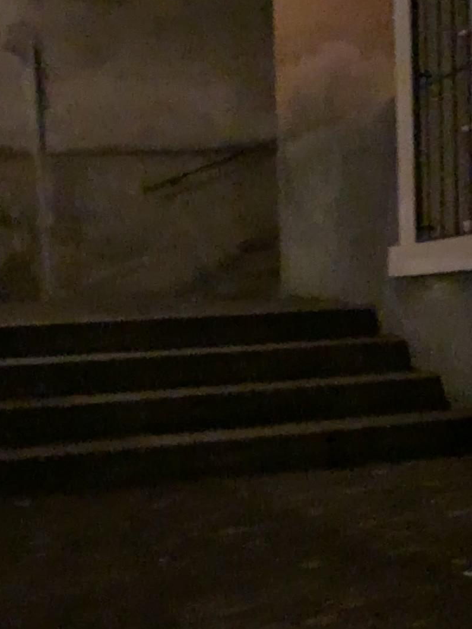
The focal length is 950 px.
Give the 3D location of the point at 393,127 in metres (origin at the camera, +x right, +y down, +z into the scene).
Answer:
(0.77, -0.91, 4.74)

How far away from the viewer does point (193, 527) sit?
2861mm

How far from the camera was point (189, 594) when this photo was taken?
221cm

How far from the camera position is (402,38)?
4648 mm

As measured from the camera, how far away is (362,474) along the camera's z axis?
11.7ft

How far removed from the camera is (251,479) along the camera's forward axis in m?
3.54

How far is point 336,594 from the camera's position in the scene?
7.09ft

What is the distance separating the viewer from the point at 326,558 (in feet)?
8.09

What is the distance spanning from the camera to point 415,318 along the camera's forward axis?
4643 mm

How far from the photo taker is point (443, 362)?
437cm
